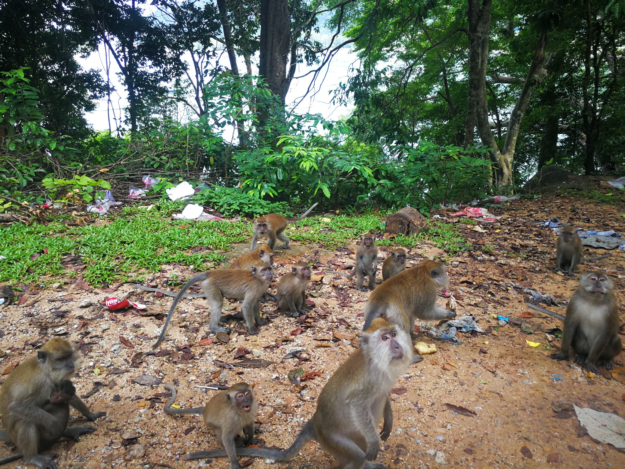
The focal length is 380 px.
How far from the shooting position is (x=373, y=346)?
8.31ft

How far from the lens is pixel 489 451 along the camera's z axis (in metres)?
2.84

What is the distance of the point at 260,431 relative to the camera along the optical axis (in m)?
3.07

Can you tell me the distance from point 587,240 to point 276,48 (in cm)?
939

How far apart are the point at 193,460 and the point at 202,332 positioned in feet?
6.20

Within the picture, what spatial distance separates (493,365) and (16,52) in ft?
47.6

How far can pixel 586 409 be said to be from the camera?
3246 millimetres

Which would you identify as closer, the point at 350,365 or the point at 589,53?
the point at 350,365

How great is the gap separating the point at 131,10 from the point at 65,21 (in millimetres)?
2058

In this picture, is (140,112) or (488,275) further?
(140,112)

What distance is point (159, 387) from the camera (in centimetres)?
349

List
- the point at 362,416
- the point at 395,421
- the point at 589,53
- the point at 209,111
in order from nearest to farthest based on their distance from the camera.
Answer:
1. the point at 362,416
2. the point at 395,421
3. the point at 209,111
4. the point at 589,53

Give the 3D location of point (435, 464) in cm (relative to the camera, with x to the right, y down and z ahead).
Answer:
(89, 166, 273)

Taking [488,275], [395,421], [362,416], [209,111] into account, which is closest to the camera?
[362,416]

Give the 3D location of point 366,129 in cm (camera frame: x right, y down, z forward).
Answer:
(178, -345, 1241)

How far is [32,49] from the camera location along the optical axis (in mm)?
11492

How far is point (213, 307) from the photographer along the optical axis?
4531 millimetres

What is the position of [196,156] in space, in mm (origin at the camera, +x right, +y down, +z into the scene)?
(-3245, -2182, 10625)

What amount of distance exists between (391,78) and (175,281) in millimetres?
13138

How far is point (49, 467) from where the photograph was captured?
2623 mm

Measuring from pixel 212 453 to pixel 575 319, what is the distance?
381 cm

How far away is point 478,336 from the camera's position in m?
4.54

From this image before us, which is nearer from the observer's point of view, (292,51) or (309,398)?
(309,398)
